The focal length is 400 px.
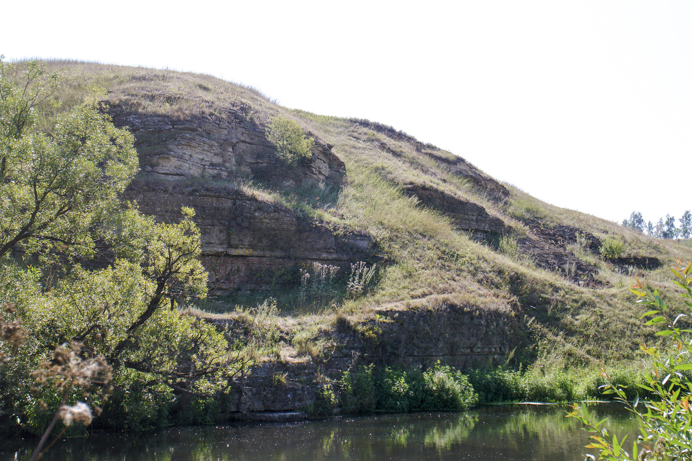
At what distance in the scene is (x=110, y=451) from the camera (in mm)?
6992

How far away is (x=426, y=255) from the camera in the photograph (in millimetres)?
16609

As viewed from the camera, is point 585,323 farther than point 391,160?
No

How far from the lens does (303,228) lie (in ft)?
50.2

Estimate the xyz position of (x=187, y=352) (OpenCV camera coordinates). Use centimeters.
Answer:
(-331, 254, 844)

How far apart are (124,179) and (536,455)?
9.72 m

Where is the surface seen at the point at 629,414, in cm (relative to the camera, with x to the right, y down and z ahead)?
(759, 494, 1080)

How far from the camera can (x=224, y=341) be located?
8.67m

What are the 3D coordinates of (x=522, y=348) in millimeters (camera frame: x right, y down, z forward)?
(6048, 4026, 13797)

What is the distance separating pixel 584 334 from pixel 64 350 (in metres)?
16.5

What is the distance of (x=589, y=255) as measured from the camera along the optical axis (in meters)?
23.6

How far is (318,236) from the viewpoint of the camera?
50.5ft

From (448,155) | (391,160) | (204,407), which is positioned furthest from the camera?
(448,155)

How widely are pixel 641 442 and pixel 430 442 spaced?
5.57m

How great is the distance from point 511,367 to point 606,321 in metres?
5.80

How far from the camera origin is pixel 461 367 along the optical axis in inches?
480

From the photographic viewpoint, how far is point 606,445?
8.63ft

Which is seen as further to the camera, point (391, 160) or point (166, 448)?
point (391, 160)

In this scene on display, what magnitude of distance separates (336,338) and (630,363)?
10.7m

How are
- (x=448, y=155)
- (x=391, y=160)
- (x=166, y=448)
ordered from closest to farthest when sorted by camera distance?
(x=166, y=448) → (x=391, y=160) → (x=448, y=155)

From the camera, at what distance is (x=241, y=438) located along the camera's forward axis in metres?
7.93

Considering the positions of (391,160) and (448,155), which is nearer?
(391,160)

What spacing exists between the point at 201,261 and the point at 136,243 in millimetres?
4931
